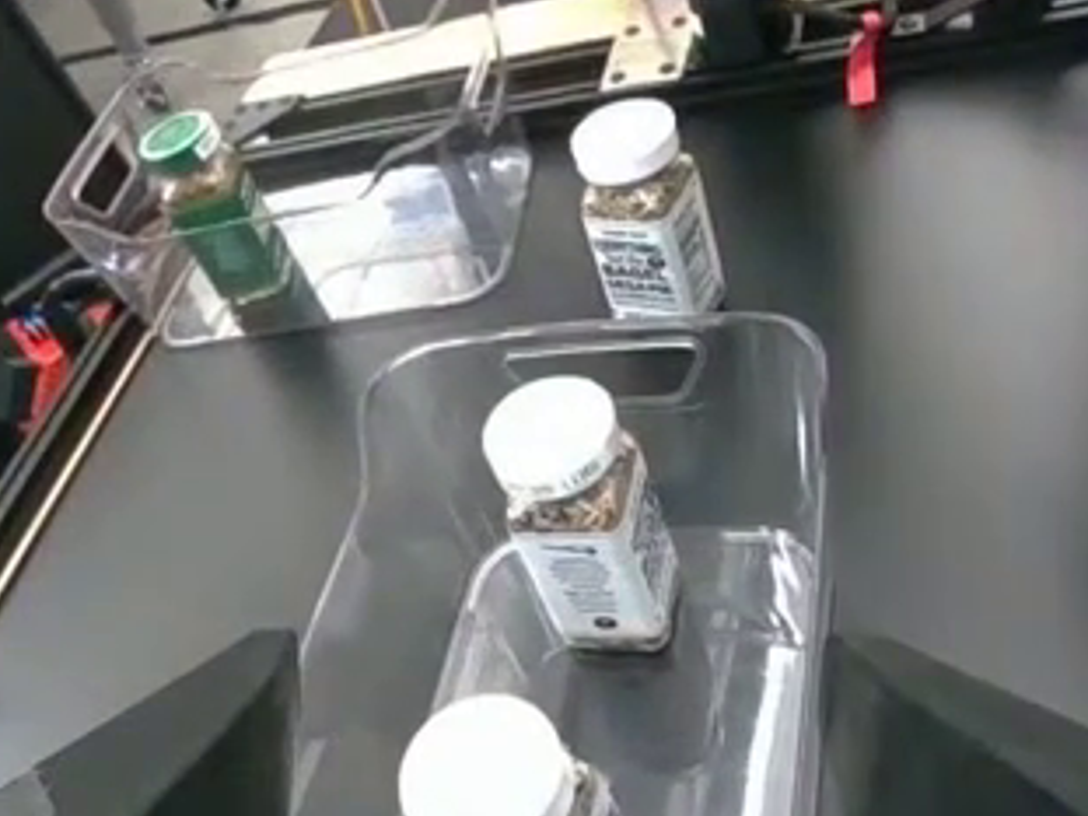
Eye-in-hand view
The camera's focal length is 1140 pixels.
Prompt: Sweeping a vertical line from the image's left edge toward its right, would it reach the lid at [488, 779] before the green-lidded spice jar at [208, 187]?
Response: No.

Prompt: Suppose the green-lidded spice jar is to be moved into the lid's column of the photo. Is the needed shift toward the left?
Response: No.

Prompt: Turn the image upside down: which of the lid or the green-lidded spice jar would now appear higher?
Response: The lid.

Prompt: Which statement about distance from the camera is true: the green-lidded spice jar is nearer or the lid is nearer?
Response: The lid is nearer.

Prompt: If the items were listed from top to bottom as they appear in the image, would the lid come before the green-lidded spice jar?
Response: No.

